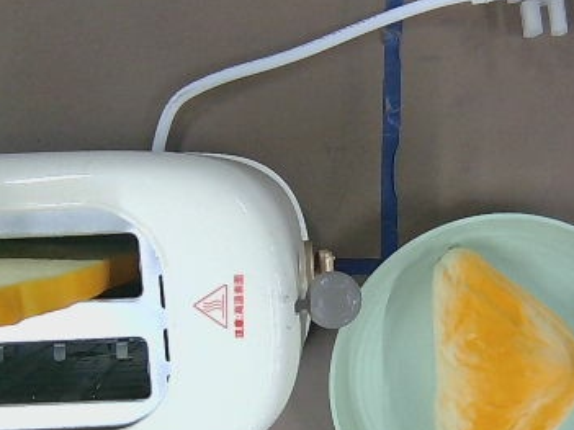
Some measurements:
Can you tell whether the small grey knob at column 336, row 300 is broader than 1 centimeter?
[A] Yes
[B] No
[A]
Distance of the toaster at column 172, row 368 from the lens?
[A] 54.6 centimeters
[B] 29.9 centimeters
[B]
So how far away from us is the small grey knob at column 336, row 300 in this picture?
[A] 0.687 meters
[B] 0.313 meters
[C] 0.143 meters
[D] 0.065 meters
[B]
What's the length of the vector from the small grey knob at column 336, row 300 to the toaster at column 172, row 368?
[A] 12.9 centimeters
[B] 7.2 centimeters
[B]
